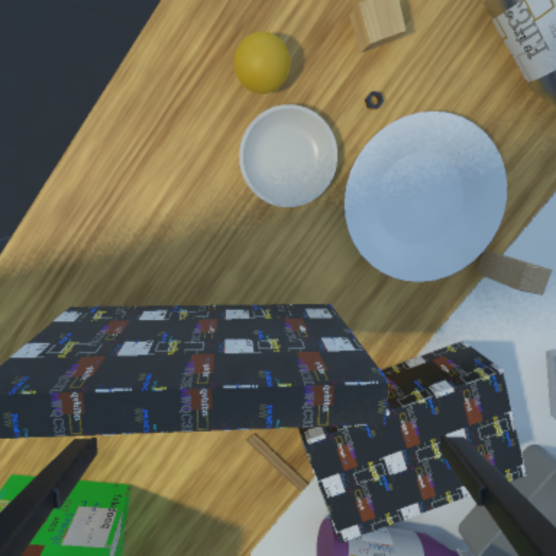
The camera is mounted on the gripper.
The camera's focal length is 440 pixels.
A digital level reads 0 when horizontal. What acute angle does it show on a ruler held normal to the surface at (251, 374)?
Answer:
0°
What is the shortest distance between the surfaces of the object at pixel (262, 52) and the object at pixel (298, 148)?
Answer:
11 millimetres
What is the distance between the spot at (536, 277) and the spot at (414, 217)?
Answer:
107 millimetres
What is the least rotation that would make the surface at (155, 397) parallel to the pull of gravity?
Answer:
89°
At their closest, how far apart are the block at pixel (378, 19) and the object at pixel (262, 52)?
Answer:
60 millimetres
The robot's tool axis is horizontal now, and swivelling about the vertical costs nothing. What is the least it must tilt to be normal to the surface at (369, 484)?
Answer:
90°
